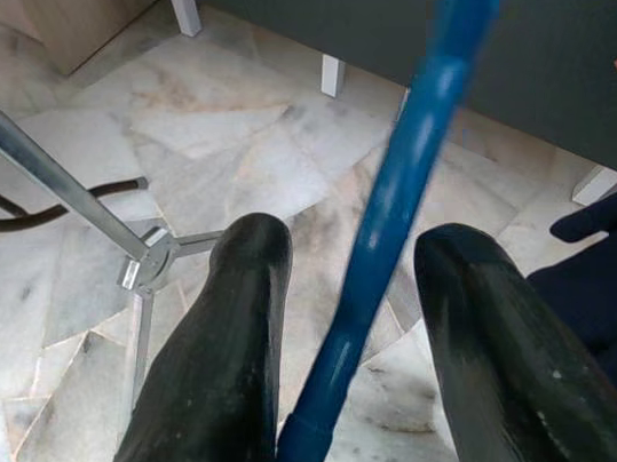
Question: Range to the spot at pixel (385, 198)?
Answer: It's 82 mm away.

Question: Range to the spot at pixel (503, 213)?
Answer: It's 904 mm away.

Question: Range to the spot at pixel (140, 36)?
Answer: It's 1126 mm away.

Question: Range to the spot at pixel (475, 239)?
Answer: It's 92 mm away.

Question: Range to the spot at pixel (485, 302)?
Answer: It's 72 mm away.

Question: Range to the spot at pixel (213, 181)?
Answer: It's 937 mm away.

